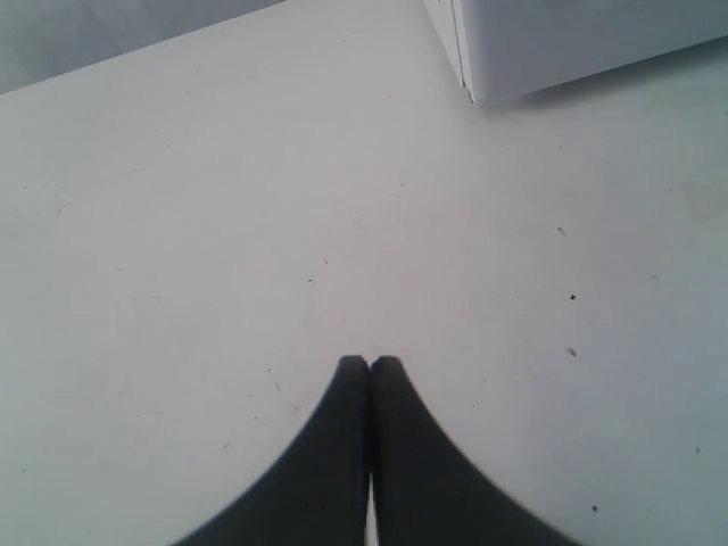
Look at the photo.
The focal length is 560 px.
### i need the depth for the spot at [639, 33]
38.7 centimetres

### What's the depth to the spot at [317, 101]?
50.4 centimetres

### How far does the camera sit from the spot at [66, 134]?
58.2 centimetres

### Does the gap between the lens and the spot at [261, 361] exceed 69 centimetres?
no

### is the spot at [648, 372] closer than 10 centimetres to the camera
no

